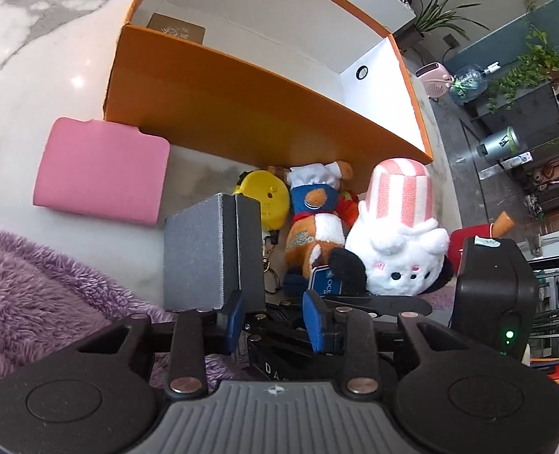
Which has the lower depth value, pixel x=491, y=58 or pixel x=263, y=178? pixel x=263, y=178
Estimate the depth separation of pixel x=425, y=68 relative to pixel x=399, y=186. roughly 142.9cm
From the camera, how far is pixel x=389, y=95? roughly 34.0cm
